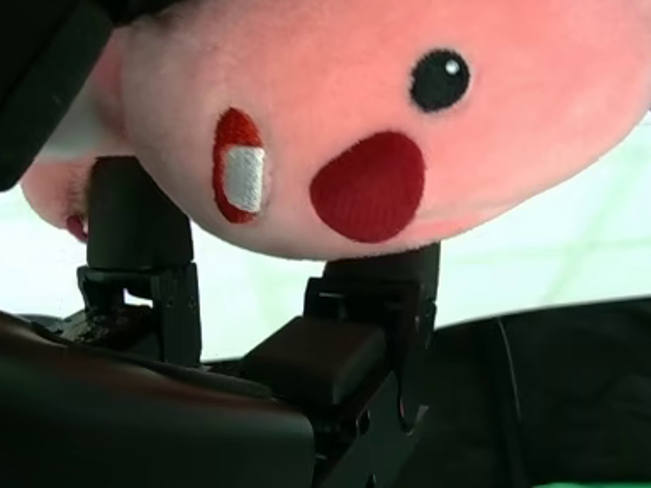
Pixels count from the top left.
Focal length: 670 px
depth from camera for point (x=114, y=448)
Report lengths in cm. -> 6 centimeters
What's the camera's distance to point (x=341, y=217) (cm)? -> 9 centimeters
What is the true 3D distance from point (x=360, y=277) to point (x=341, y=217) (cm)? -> 4 centimeters
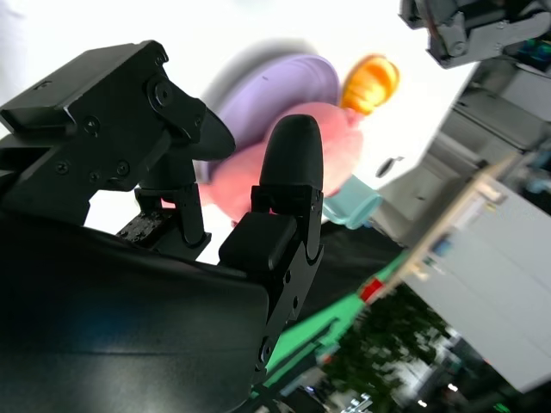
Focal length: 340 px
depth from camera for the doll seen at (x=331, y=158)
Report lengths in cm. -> 35 centimeters
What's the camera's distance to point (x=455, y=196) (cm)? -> 197 centimeters
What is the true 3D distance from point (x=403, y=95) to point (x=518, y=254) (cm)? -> 194 centimeters
